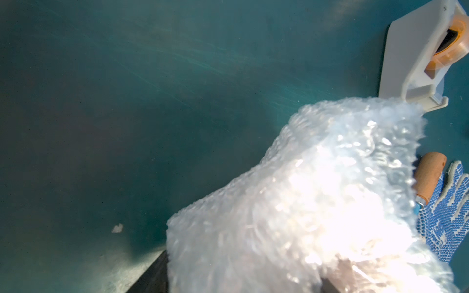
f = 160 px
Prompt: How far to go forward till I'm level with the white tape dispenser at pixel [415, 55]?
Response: About 5.4 in.

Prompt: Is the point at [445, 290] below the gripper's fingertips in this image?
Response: Yes.

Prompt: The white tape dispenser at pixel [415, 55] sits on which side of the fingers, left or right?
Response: Right.

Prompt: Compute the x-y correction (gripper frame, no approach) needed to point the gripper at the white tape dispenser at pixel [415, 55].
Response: Right: 7.7 in and up: 3.7 in.

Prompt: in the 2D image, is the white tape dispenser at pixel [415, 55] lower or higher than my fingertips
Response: Higher.

